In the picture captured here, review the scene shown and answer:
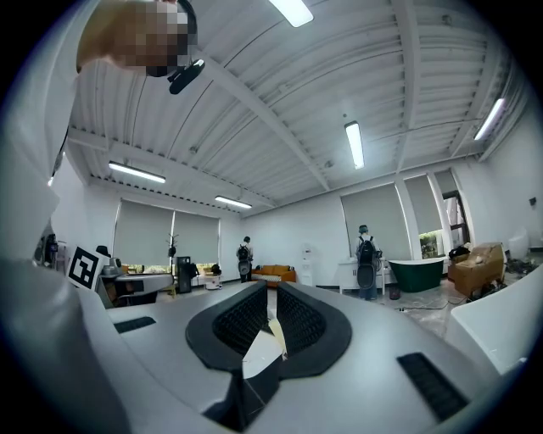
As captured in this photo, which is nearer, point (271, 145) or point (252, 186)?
point (271, 145)

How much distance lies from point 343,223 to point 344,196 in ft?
2.578

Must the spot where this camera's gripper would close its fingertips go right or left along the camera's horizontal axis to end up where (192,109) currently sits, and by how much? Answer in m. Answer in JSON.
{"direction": "left", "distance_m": 1.034}

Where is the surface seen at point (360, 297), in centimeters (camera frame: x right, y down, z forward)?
(170.4, 155.5, 197.1)

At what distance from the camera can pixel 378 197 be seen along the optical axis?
2.778 metres

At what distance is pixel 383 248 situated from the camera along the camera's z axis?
2526 mm

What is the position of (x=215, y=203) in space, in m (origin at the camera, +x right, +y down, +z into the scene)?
(-2.020, -0.489, 4.308)

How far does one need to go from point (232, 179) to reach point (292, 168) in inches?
55.53

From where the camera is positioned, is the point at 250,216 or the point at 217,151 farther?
the point at 250,216

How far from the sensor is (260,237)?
4.771 meters

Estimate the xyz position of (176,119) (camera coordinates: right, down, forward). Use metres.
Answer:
(-1.343, -1.359, 1.261)

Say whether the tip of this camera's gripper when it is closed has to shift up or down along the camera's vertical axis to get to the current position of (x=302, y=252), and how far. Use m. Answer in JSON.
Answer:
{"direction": "down", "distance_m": 0.916}

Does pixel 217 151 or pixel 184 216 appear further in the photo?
pixel 184 216

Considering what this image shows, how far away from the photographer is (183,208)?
3.747m

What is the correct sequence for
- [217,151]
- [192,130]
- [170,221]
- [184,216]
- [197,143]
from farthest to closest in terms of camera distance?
[184,216] → [170,221] → [217,151] → [197,143] → [192,130]

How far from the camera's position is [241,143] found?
1.914 m

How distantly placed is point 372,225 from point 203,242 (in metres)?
5.230

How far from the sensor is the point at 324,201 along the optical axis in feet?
11.872

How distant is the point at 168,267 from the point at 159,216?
1611 mm

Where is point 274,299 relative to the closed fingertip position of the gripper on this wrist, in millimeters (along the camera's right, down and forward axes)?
(46, 1877, 2596)

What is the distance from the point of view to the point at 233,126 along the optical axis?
1.580 metres

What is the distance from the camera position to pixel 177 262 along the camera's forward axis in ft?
9.780

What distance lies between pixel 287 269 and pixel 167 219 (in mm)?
4126

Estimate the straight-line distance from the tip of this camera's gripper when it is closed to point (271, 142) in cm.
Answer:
226.0

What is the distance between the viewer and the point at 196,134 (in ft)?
5.191

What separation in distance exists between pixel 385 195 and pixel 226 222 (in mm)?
5333

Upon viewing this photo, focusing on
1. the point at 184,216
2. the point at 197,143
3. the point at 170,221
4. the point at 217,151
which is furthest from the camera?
the point at 184,216
